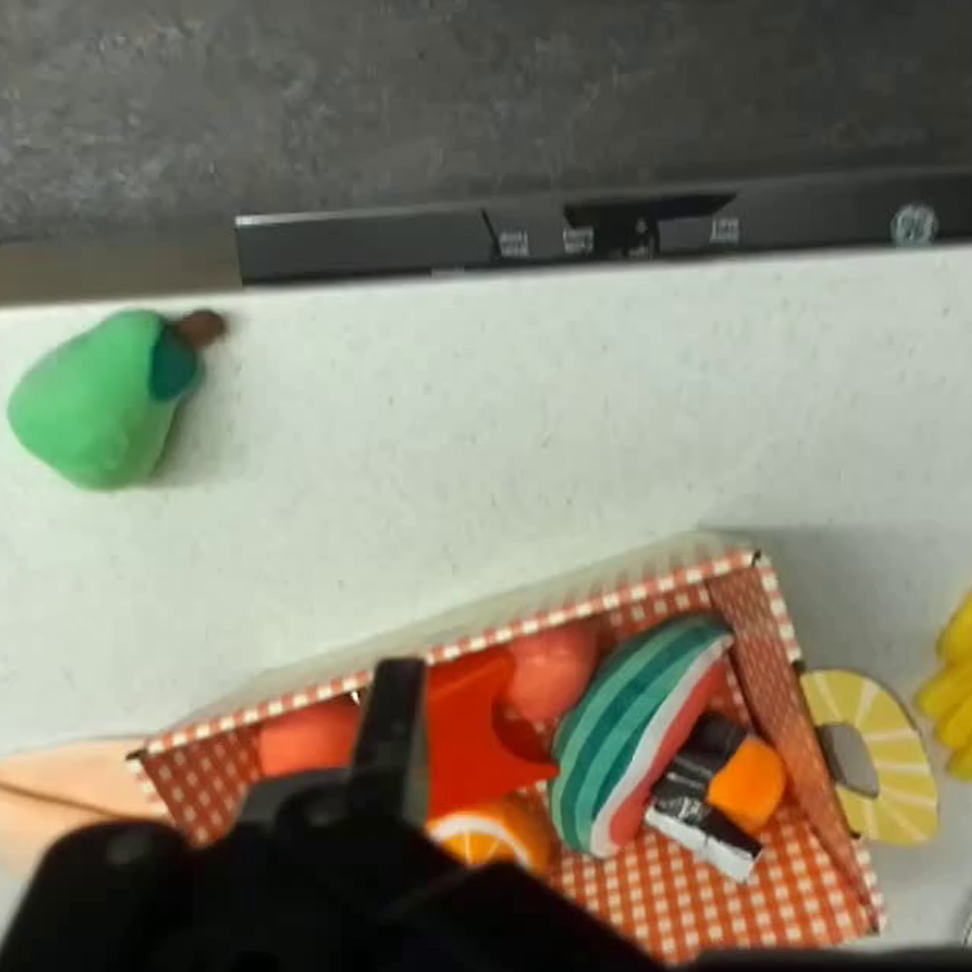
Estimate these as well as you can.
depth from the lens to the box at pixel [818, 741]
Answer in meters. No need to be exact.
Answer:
It's about 0.44 m away.
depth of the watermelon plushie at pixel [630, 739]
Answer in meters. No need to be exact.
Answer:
It's about 0.48 m away.
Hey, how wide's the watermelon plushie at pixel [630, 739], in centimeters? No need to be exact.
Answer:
5 cm, roughly.
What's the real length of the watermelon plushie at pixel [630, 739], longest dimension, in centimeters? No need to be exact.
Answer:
About 12 cm.
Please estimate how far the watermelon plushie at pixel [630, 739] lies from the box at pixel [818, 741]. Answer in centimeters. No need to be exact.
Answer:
I get 8 cm.
